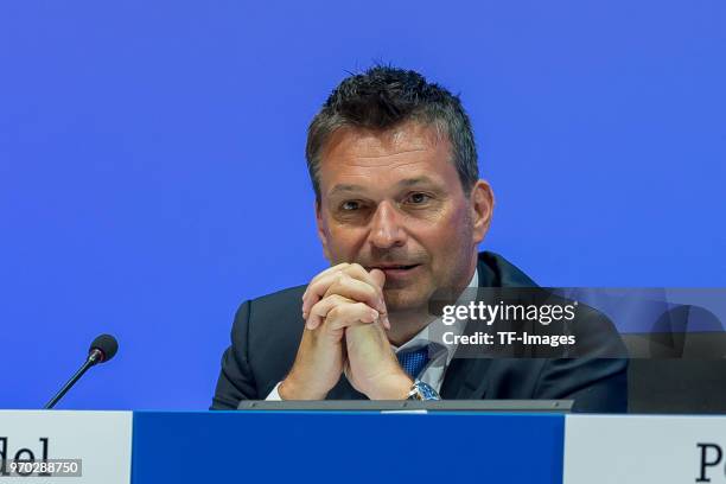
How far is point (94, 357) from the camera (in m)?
5.10
